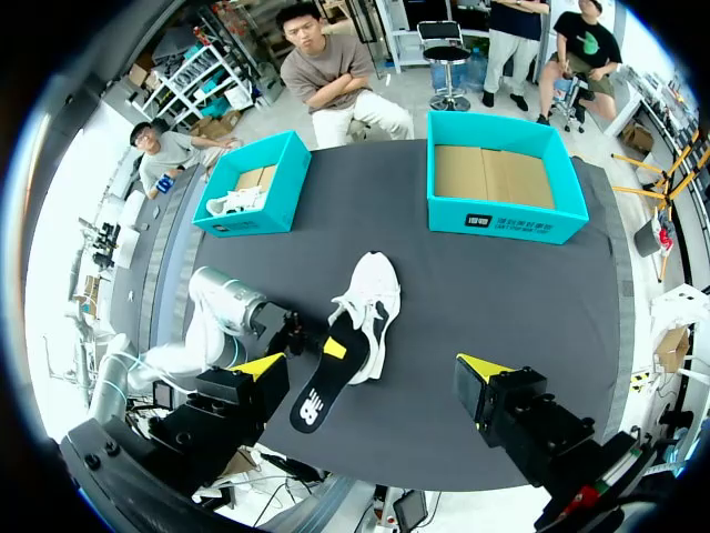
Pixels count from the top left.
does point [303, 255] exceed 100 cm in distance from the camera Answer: No
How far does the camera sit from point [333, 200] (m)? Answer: From where the picture was taken, point [333, 200] is about 0.646 m away.
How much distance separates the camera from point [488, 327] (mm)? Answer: Point [488, 327] has a depth from the camera of 461 mm.
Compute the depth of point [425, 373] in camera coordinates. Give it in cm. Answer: From the viewpoint of this photo, point [425, 373] is 47.0 cm away.
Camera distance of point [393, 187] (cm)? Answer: The distance from the camera to point [393, 187] is 60.9 cm.
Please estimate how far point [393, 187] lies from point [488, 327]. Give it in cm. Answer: From point [393, 187] to point [488, 327] it is 43.3 cm.
